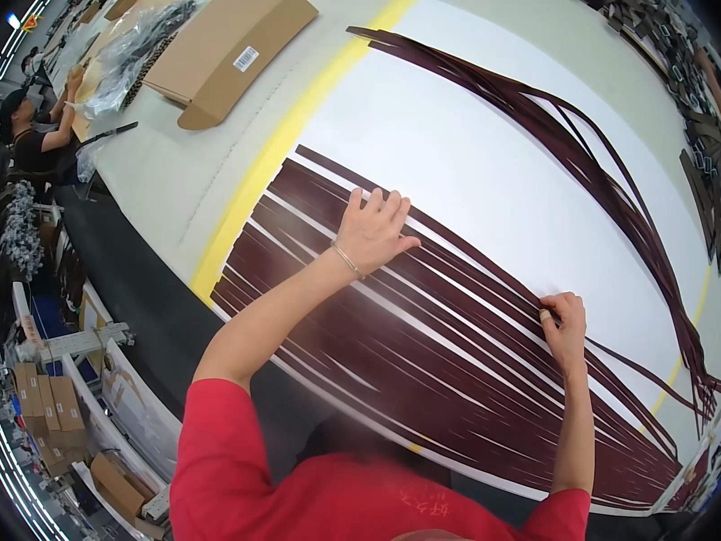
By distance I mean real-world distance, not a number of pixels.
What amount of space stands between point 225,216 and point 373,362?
0.35 metres

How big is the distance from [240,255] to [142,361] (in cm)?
158.2

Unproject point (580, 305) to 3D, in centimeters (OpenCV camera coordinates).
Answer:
(32.7, 5.3, 31.4)

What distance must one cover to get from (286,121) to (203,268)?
0.30 metres

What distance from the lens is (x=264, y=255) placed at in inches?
16.97

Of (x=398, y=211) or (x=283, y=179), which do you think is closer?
(x=398, y=211)

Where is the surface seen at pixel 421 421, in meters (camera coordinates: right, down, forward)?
(0.101, 0.248, 0.401)

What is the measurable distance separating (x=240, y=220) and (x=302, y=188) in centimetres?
12.3

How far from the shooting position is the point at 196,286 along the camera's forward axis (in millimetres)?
450

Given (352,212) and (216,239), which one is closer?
(352,212)

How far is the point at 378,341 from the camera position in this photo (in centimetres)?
40.8

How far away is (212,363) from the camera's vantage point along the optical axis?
0.27 meters

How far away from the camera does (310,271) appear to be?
331 mm

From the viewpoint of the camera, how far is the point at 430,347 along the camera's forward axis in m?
0.40

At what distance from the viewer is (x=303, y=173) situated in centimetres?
41.1

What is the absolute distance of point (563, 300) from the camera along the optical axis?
0.32 metres

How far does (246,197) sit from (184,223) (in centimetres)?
14.8

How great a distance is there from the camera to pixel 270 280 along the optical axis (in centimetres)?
43.8

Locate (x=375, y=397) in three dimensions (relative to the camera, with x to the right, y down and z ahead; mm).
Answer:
(25, 201, 408)

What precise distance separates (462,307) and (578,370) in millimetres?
207
